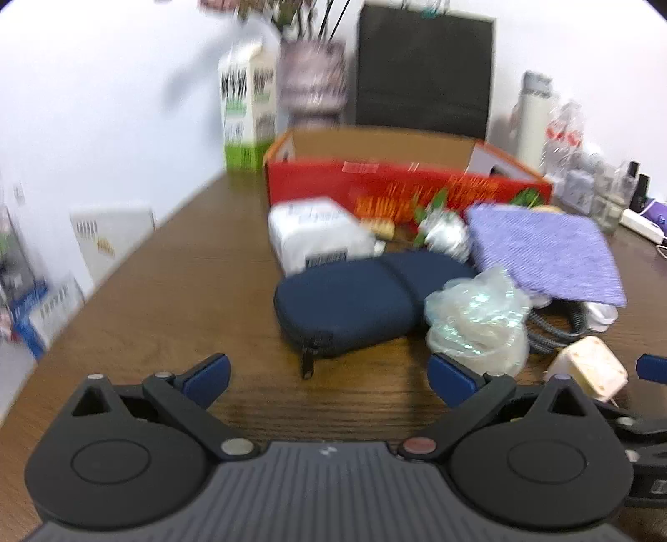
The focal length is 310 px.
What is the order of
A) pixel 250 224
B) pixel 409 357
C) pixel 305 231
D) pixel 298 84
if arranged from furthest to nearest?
pixel 298 84 > pixel 250 224 > pixel 305 231 > pixel 409 357

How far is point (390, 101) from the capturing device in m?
0.488

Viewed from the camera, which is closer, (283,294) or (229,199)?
(283,294)

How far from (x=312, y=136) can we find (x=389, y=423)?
17.67 inches

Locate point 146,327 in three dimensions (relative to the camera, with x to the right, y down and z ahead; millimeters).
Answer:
(-132, 35, 194)

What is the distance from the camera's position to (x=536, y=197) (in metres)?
0.286

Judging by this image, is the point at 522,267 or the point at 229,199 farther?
the point at 229,199

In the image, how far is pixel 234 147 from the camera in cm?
48.4

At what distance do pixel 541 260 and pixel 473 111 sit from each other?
422 millimetres

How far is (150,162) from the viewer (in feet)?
2.301

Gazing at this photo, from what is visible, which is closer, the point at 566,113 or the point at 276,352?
the point at 276,352

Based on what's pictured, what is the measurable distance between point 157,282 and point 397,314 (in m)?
0.197

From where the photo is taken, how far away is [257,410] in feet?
0.488

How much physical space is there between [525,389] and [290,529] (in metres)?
0.082

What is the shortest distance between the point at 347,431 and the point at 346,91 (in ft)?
1.889

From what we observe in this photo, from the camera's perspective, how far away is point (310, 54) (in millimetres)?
437

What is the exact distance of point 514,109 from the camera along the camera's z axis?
53.6cm

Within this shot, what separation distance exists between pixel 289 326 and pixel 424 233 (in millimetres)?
148

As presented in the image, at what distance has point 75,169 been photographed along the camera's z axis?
0.710 meters

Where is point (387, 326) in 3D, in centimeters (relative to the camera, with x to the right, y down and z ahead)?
(3.1, 2.5, 16.6)

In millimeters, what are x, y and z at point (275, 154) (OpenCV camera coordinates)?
(-61, -138, 324)

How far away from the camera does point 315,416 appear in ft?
0.482

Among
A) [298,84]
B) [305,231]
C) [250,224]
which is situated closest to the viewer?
[305,231]
